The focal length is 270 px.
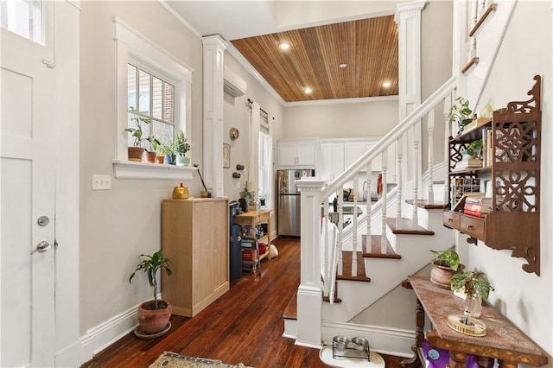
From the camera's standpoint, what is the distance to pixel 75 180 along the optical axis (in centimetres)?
181

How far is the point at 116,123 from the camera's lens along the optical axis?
7.10 feet

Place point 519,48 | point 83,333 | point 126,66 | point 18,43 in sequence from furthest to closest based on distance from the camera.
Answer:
point 126,66
point 83,333
point 18,43
point 519,48

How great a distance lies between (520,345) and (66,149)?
2.66m

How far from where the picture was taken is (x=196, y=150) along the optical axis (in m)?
3.19

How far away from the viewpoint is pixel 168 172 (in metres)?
2.69

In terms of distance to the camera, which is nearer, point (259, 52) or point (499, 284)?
point (499, 284)

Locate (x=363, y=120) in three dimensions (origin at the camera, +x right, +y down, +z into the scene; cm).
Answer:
(203, -148, 621)

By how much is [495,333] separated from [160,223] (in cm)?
259

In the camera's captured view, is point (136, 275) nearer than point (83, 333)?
No

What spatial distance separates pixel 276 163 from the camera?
20.4 feet

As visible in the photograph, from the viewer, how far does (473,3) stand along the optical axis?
173 centimetres

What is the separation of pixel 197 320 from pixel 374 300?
157 cm

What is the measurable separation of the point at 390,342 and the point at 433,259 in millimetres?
699

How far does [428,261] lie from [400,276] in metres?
0.23

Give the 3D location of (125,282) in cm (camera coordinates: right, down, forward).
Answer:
(-127, 83, 224)

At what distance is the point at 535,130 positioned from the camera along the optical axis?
1116mm

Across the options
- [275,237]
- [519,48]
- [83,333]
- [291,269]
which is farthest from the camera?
[275,237]

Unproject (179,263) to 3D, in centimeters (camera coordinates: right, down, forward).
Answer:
(-93, 77, 255)

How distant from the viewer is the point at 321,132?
6449 mm

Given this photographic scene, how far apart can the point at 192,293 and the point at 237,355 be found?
2.60 ft

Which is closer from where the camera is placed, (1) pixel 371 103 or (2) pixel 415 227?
(2) pixel 415 227

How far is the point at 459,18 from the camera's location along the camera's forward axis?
1.90m
